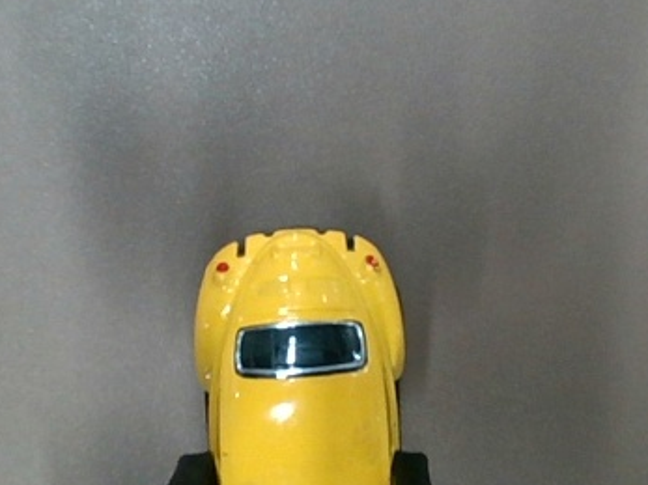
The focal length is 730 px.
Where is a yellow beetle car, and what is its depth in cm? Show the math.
Location: (299, 334)
Edge pixels: (211, 449), (394, 449)
Size in the image = 394 - 211 = 183 px
Actual size: about 3.8 cm
Depth = focal length * actual size / size in the image = 730 * 3.8 / 183 = 15.2 cm
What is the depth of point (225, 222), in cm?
17.9
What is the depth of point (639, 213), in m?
0.188
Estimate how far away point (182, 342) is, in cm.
18.2
